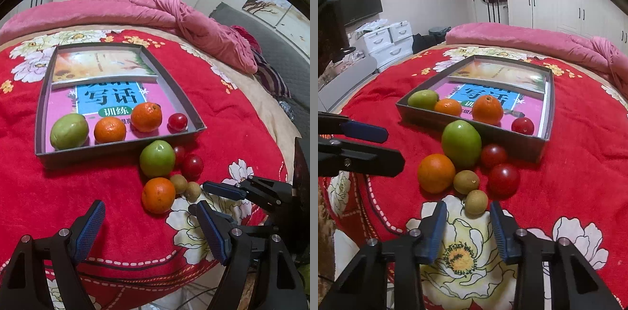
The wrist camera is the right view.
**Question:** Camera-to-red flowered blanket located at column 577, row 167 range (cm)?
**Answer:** 14.6 cm

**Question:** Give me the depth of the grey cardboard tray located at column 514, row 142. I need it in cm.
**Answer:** 15.2 cm

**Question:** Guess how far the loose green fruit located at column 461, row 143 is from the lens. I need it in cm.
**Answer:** 14.7 cm

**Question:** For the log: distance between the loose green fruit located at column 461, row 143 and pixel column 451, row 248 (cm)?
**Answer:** 10.2 cm

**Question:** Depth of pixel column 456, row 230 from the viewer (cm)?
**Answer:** 12.1 cm

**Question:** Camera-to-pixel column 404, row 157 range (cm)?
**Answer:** 17.9 cm

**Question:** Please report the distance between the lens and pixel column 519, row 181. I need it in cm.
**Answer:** 14.7 cm

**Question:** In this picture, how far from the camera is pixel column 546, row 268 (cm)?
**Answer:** 8.3 cm

